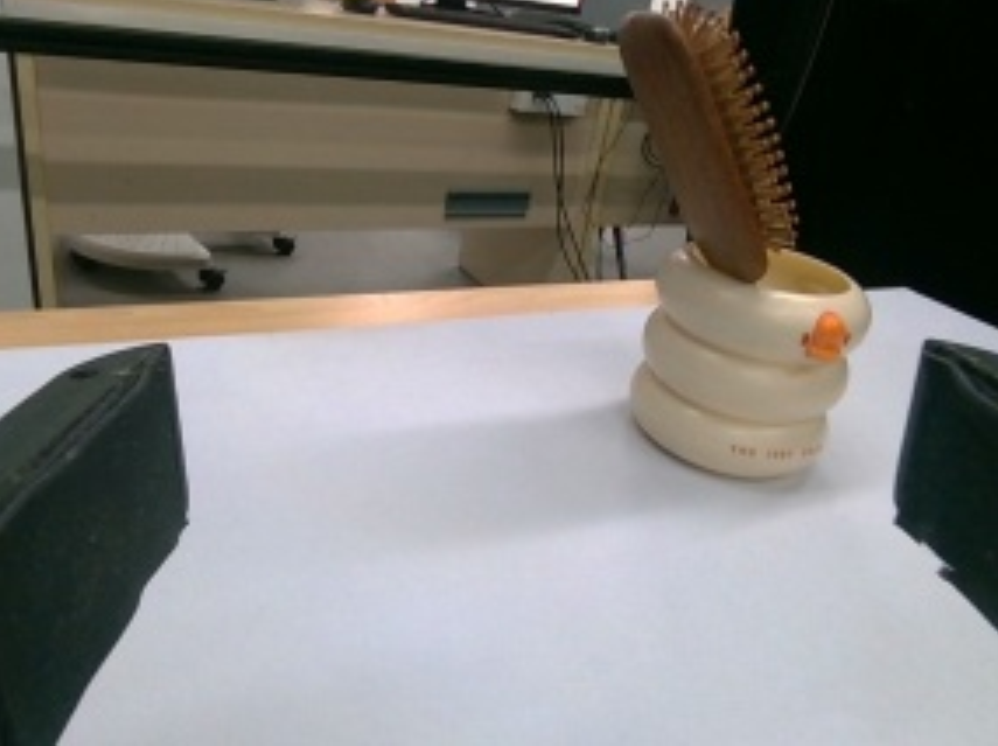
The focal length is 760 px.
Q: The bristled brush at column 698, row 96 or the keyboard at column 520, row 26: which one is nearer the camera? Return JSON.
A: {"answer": "bristled brush"}
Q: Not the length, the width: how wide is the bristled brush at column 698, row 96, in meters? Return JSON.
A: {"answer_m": 0.046}
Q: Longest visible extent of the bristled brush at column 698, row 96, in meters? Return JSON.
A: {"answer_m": 0.119}
